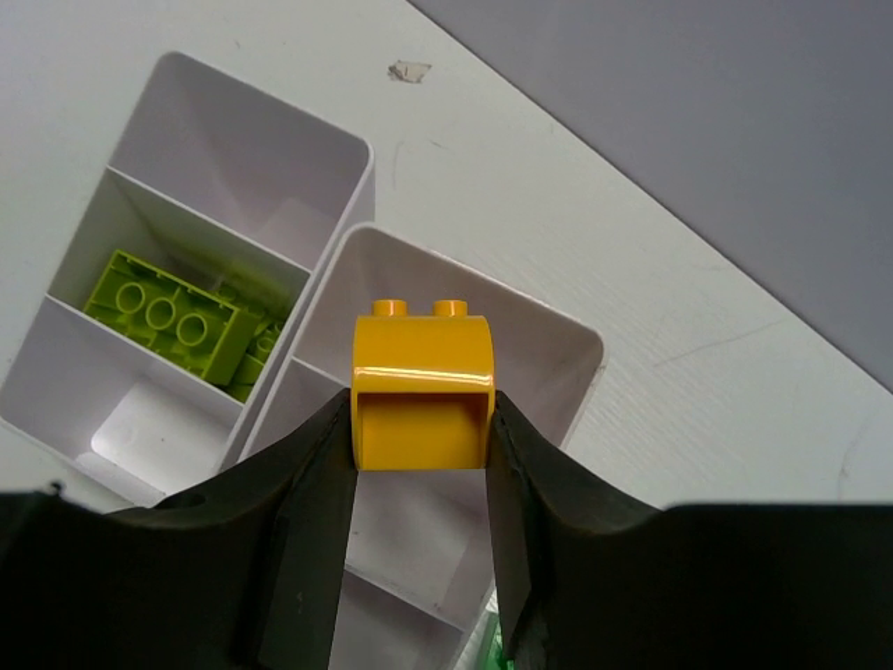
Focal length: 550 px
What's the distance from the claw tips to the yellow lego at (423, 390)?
2.5 cm away.
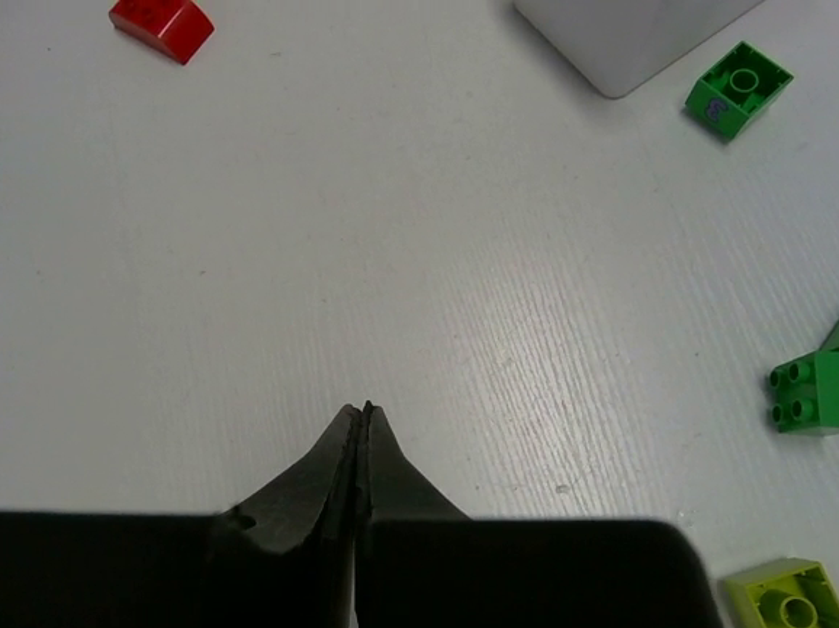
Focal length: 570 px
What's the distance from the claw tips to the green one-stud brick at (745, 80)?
27.9 cm away.
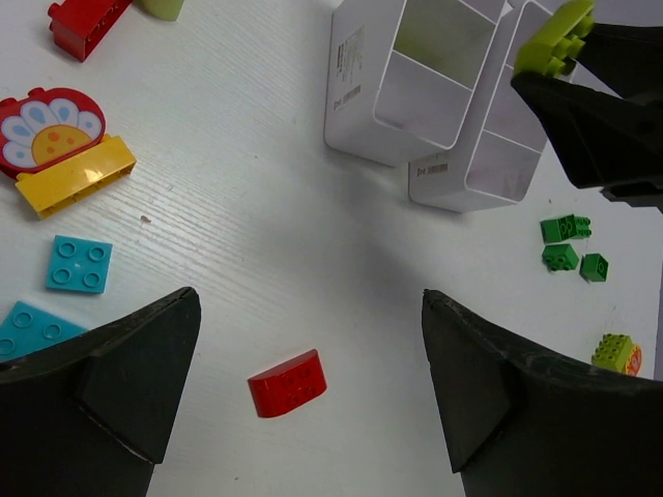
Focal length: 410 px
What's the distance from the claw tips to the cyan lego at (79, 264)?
17.4 cm away.
